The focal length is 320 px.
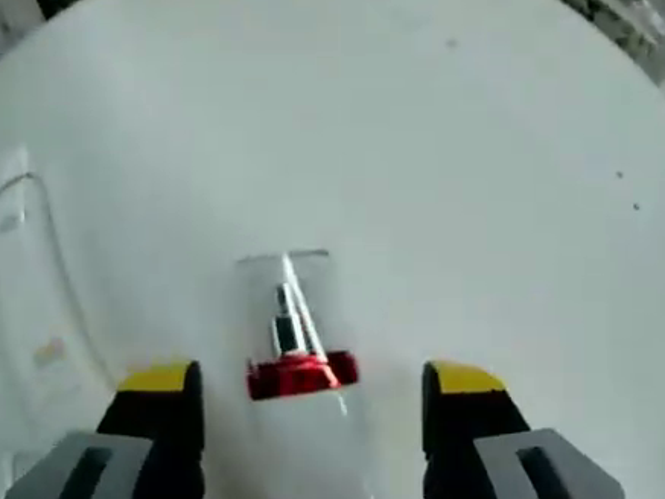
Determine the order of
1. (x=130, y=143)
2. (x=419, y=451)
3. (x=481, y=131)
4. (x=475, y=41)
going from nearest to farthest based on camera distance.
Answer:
(x=419, y=451)
(x=130, y=143)
(x=481, y=131)
(x=475, y=41)

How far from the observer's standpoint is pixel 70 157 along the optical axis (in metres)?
0.158

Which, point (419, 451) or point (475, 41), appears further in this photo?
point (475, 41)

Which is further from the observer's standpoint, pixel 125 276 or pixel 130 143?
pixel 130 143

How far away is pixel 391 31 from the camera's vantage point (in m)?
0.236

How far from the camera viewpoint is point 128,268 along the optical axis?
13.8 centimetres

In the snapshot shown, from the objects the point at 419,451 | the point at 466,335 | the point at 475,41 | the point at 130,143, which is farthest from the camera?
the point at 475,41

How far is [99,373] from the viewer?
0.382 ft

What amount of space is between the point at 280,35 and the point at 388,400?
263mm

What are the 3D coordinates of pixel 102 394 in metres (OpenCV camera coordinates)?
(-0.106, 0.071, 0.113)

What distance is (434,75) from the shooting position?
21.5 cm

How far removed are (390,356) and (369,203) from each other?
0.252 ft

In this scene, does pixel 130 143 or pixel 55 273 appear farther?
pixel 130 143

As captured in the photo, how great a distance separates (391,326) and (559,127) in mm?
230

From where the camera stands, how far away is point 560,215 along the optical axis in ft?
0.582

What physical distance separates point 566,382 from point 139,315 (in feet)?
0.748

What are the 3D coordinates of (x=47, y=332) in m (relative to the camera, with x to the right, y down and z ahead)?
(-0.148, 0.048, 0.117)

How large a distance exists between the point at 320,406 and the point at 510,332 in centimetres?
10.1

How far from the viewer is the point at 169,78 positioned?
191 millimetres

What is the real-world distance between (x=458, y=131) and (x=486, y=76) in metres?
0.089

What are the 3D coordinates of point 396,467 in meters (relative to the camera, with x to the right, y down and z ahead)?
(0.029, 0.097, 0.118)

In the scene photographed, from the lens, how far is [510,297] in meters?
0.153

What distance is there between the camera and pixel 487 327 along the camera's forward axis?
14.6 cm
